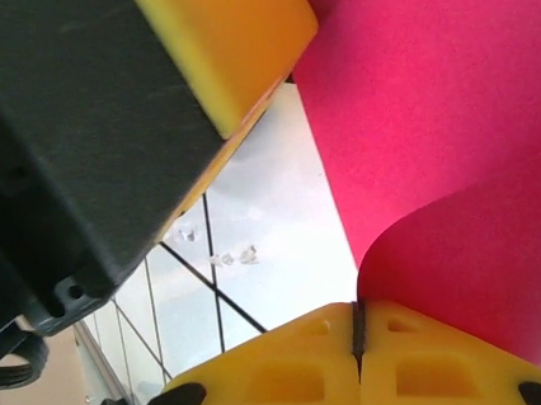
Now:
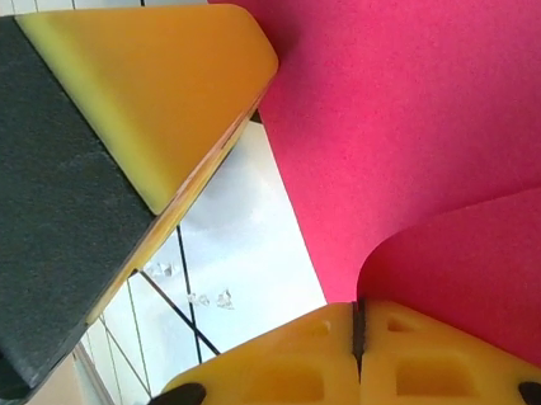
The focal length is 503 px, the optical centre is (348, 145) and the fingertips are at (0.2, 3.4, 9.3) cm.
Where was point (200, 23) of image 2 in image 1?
out of view
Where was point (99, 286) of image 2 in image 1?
[176, 198]
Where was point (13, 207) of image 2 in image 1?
[109, 129]
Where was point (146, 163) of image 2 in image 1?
[222, 96]
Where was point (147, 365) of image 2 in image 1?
[161, 335]
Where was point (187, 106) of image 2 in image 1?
[251, 54]
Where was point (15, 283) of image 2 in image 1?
[108, 193]
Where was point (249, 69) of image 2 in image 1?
[298, 27]
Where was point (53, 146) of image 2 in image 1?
[144, 79]
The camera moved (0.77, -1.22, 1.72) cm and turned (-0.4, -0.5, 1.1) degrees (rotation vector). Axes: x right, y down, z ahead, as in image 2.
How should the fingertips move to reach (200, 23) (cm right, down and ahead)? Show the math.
Match in image 1: out of view, so can't triangulate
Estimated depth ≈ 9.1 cm
Right of the camera = (x - centre x) * depth / focal length = (200 - 348) * 9.1 / 503 = -2.7 cm
Down from the camera = (y - centre y) * depth / focal length = (23 - 145) * 9.1 / 503 = -2.2 cm
Offset = (right, down, depth) - fingertips = (-2.7, -2.2, 9.1) - (0.2, 3.4, 9.3) = (-2.9, -5.6, -0.2) cm
If I closed now, would that point be between the fingertips? no
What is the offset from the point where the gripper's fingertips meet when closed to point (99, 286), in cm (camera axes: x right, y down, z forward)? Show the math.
Match in image 1: (176, 198)
Lens distortion: small
With the camera's turn undone = (176, 198) rotated by (0.4, 0.5, -1.1) degrees = (182, 198)
Shift in y = 198 - 286 = -88 px
Pixels from centre = 198 - 145 = 53 px
Depth = (focal length * move down - pixels from centre * move ahead) / shift = (503 * (-1.22) - 53 * 1.72) / (-88) = (-613.66 - 91.16) / (-88) = -704.82 / (-88) = 8.0 cm
Right of the camera = (x - centre x) * depth / focal length = (99 - 348) * 8.0 / 503 = -4.0 cm
Down from the camera = (y - centre y) * depth / focal length = (286 - 145) * 8.0 / 503 = 2.2 cm
Offset = (right, down, depth) - fingertips = (-4.0, 2.2, 8.0) - (0.2, 3.4, 9.3) = (-4.2, -1.2, -1.3) cm
If I closed now, would that point be between the fingertips? maybe
